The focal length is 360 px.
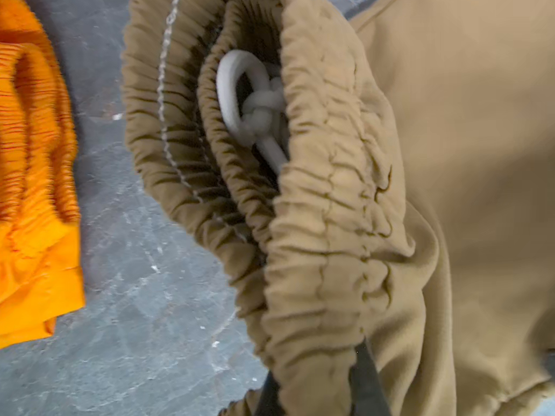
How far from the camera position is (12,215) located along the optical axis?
0.859ft

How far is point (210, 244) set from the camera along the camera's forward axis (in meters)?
0.094

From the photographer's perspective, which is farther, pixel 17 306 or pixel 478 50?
pixel 17 306

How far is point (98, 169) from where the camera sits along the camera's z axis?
29.5 cm

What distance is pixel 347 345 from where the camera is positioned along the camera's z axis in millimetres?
70

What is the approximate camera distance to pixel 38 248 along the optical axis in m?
0.270

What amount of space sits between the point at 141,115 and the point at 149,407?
25.1 centimetres

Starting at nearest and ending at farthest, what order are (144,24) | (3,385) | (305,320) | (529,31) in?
(305,320), (144,24), (529,31), (3,385)

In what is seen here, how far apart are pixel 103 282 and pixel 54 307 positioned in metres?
0.031

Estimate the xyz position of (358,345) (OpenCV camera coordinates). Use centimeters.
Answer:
(1.6, 2.4, 7.3)

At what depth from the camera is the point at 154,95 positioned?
10.6 cm

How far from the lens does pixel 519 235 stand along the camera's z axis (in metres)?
0.253

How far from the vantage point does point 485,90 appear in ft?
0.816

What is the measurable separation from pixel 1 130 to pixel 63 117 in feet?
0.117

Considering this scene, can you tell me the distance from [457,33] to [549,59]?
7.5 centimetres

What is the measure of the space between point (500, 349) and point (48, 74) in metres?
0.377

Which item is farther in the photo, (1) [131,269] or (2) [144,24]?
(1) [131,269]

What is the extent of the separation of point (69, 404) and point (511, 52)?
0.408 meters

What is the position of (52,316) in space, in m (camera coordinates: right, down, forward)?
(-0.151, 0.067, 0.285)

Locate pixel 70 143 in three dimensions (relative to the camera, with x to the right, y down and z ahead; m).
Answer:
(-0.148, -0.046, 0.282)

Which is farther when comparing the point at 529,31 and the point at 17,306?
the point at 17,306

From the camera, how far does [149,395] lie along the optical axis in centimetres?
29.7

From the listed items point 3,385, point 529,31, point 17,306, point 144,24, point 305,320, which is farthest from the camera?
point 3,385
